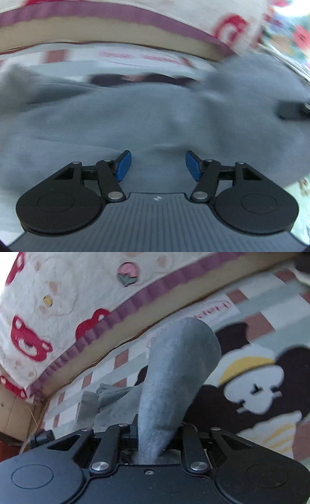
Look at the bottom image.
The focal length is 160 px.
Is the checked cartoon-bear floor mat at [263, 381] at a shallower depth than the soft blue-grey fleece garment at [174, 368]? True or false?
false
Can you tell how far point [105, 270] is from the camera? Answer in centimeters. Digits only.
39.9
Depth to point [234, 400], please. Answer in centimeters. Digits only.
29.1
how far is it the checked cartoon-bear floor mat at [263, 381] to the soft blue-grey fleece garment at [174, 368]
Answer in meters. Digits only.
0.260
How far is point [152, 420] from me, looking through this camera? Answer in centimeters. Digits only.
9.3
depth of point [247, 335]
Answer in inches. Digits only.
13.3
